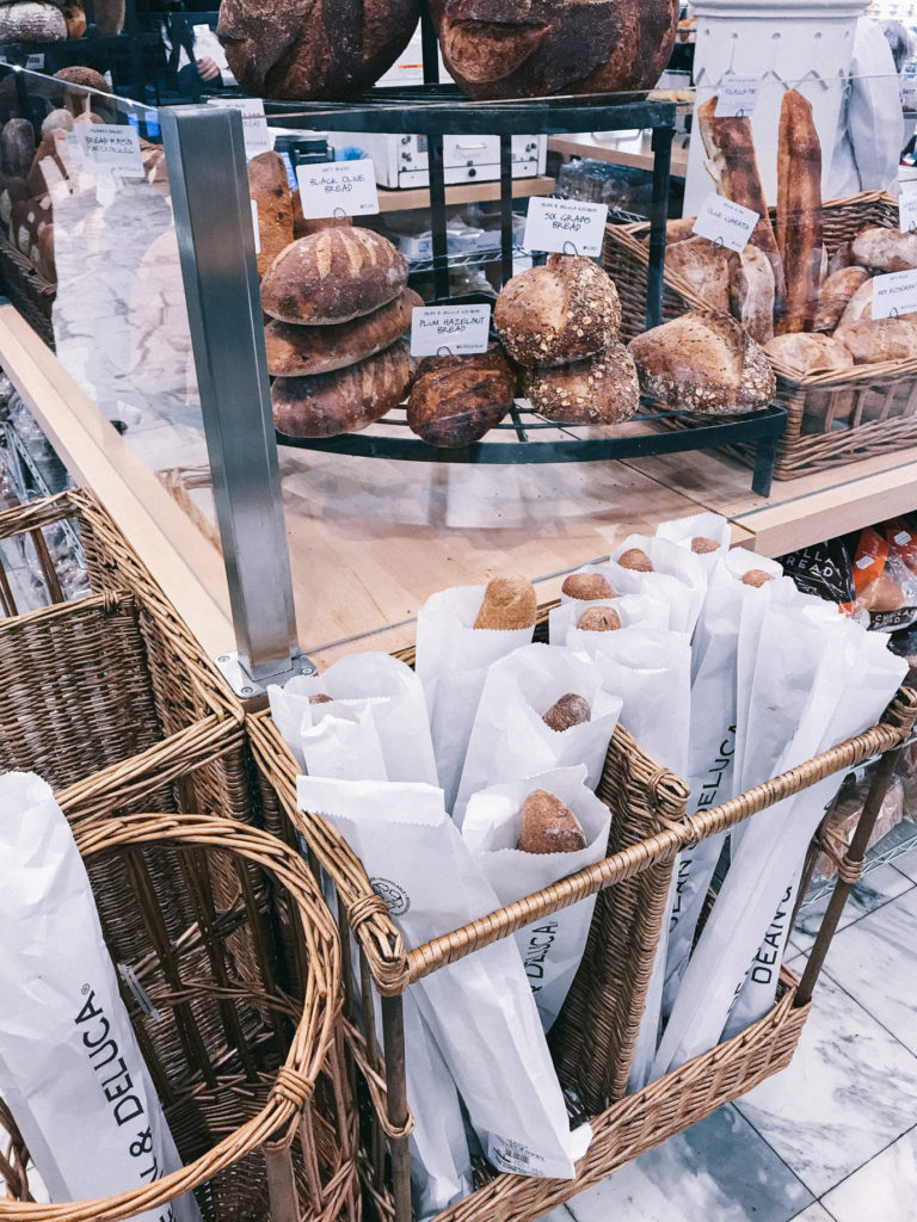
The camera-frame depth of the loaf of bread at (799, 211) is 2.11 m.
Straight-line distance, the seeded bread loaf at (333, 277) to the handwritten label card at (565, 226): 0.36 m.
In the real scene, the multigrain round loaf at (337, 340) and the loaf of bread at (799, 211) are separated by 0.87 m, point to point.
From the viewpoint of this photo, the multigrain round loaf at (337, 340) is 1.75 m away.
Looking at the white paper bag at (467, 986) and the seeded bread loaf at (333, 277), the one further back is the seeded bread loaf.
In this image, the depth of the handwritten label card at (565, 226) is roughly 1.81 m.
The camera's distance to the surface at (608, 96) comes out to 1.74 m.
